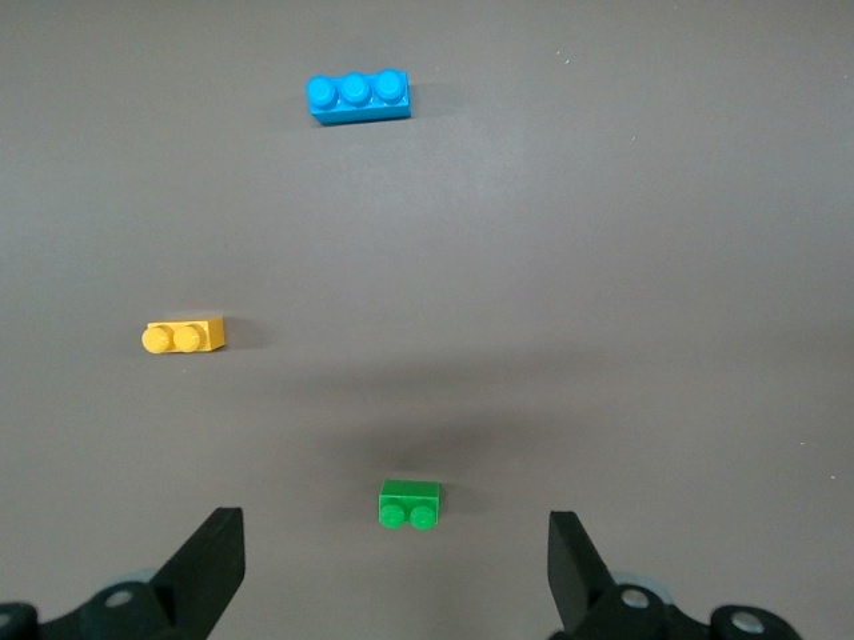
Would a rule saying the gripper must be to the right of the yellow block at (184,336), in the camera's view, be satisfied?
yes

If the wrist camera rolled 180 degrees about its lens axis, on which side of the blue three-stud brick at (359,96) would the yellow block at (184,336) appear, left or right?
right

